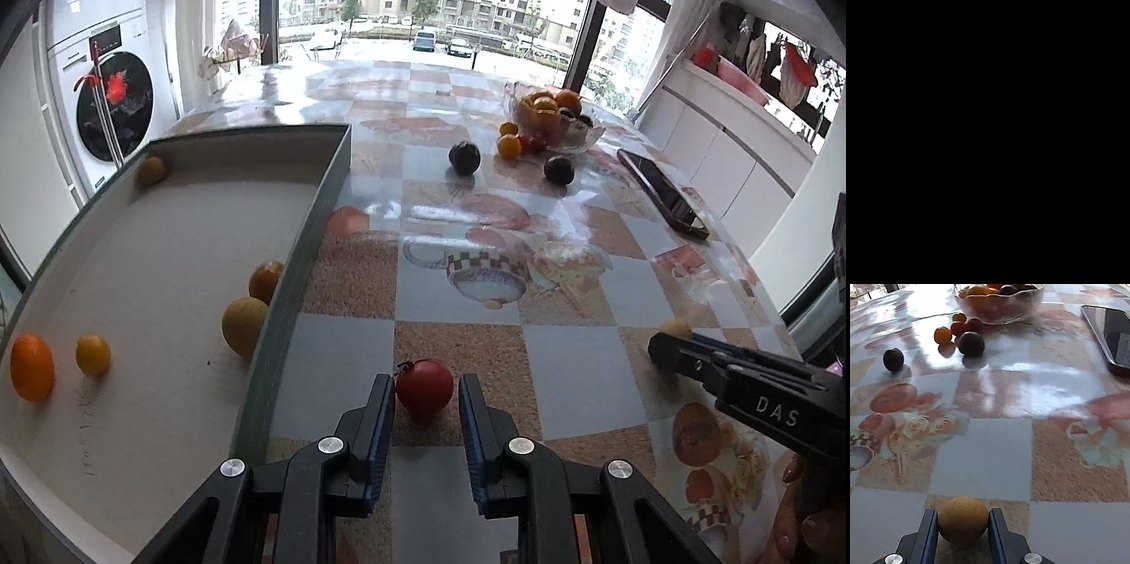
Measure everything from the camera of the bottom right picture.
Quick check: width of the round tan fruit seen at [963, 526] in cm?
Around 2.5 centimetres.
